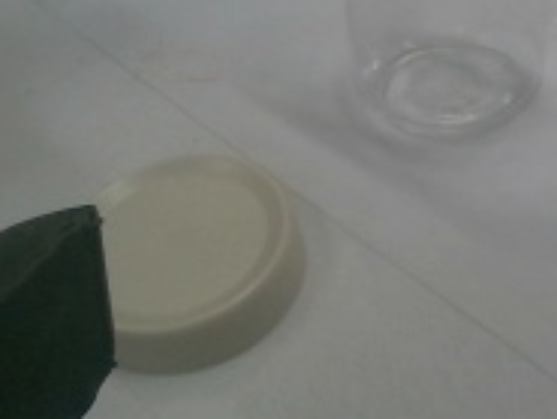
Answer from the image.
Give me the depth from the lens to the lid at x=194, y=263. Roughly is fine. 23 centimeters
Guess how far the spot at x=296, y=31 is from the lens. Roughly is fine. 35 centimeters
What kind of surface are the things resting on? They are on a plain whitish surface with a thin line running diagonally across it.
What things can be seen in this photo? There is a round beige object like a lid, the bottom part of a clear container, and a dark green gripper finger at the left edge.
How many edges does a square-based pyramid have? Eight edges
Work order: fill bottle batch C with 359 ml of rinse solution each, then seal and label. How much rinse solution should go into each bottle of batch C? 359 ml
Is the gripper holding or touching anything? It doesn't appear to be holding anything, though its finger overlaps the edge of the round beige object in view, so it can't be told whether they touch.
